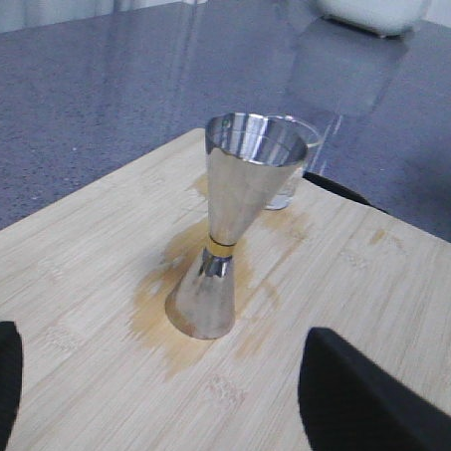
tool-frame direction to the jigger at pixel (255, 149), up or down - up
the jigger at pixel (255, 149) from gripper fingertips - 14 centimeters
